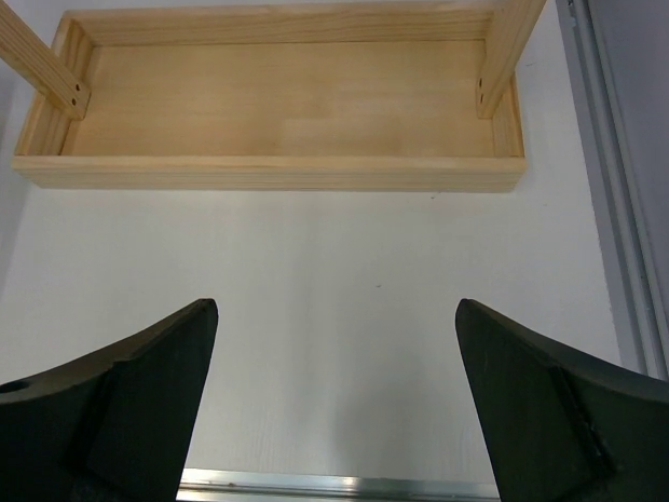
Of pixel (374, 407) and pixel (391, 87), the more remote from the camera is pixel (391, 87).
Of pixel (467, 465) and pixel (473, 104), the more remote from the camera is pixel (473, 104).
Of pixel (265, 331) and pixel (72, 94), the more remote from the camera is pixel (72, 94).
